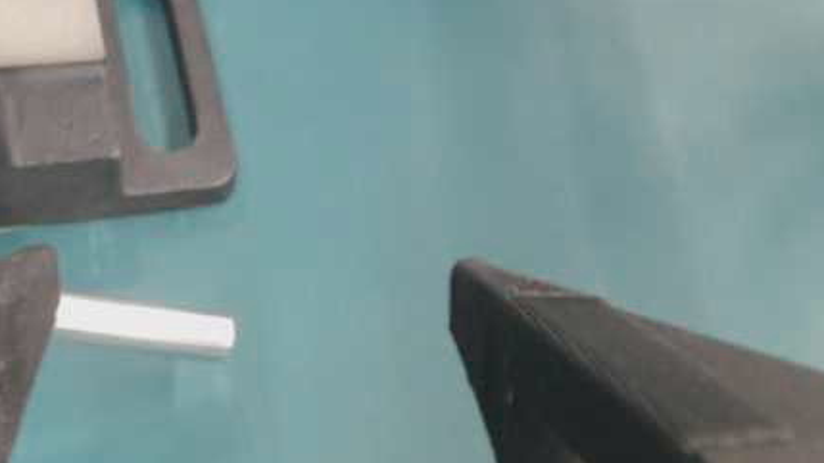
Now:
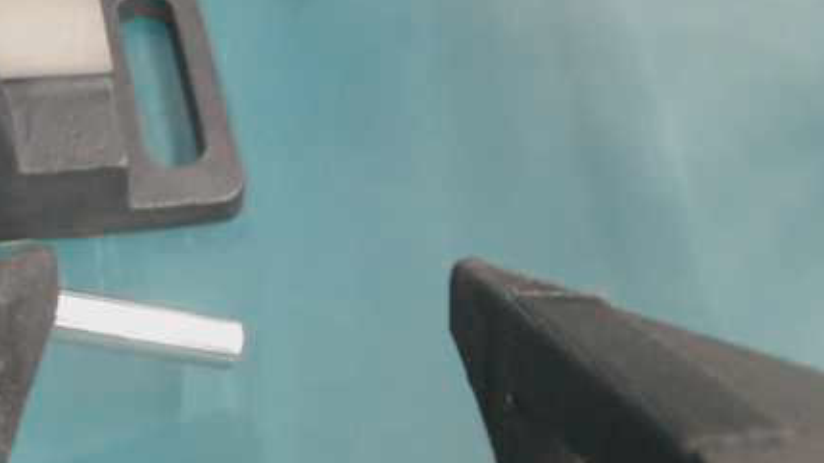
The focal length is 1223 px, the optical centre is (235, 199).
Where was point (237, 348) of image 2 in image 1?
[229, 344]
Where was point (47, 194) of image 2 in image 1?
[40, 185]
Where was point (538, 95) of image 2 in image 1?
[531, 69]
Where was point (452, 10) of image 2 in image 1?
out of view
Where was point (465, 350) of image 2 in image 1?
on the gripper
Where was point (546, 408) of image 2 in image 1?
on the gripper
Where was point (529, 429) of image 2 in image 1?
on the gripper
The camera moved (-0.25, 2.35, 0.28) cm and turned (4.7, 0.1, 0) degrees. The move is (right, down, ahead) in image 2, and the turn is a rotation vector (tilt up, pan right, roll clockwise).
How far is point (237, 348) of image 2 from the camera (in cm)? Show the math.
In image 1: (229, 344)
Lens distortion: small
Without the rotation = (229, 344) rotated by (-4.7, -0.1, 0) degrees = (227, 447)
Parallax in y = 447 - 348 = 99 px
Pixels from centre = 447 - 199 = 248 px
Depth = (focal length × move down - pixels from centre × move ahead) / parallax = (1223 × 2.35 - 248 × 0.28) / 99 = (2874.05 - 69.44) / 99 = 2804.61 / 99 = 28.3 cm
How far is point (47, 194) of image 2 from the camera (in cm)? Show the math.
In image 1: (40, 185)
Lens distortion: small
Without the rotation = (40, 185) rotated by (-4.7, -0.1, 0) degrees = (37, 285)
Parallax in y = 285 - 194 = 91 px
Pixels from centre = 285 - 199 = 86 px
Depth = (focal length × move down - pixels from centre × move ahead) / parallax = (1223 × 2.35 - 86 × 0.28) / 91 = (2874.05 - 24.08) / 91 = 2849.97 / 91 = 31.3 cm
